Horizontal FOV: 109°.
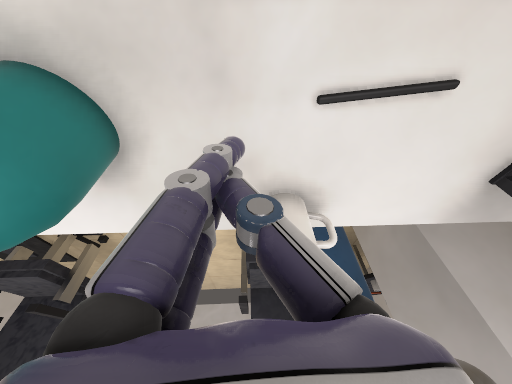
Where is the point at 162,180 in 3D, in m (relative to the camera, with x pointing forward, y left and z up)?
(0.255, 0.130, 0.016)

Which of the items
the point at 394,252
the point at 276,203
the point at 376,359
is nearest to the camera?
the point at 376,359

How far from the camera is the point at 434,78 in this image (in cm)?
17.2

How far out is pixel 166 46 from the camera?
0.147m

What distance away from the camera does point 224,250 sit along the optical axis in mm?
2096

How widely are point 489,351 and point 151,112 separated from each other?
1.182m

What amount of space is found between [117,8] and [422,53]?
0.242m

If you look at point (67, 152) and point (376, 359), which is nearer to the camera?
point (376, 359)

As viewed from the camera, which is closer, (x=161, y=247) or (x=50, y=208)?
(x=161, y=247)

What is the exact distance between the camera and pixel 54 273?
1170mm

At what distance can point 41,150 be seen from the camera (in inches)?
5.09

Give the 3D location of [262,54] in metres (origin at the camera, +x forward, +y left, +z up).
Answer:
(0.153, -0.005, 0.115)

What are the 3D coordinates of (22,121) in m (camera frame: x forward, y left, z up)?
(0.125, 0.159, 0.048)

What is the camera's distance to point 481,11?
13.9cm

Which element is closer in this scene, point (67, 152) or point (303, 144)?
point (67, 152)

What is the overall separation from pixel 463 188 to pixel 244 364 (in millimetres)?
424

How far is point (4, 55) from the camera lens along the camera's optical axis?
0.148 metres

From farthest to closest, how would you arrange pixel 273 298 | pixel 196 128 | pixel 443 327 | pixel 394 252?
pixel 273 298 > pixel 394 252 > pixel 443 327 > pixel 196 128

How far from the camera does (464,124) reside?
0.208 meters

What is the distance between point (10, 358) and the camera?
1153 mm

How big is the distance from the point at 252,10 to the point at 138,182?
0.235 m

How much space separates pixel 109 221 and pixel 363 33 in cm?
42.4
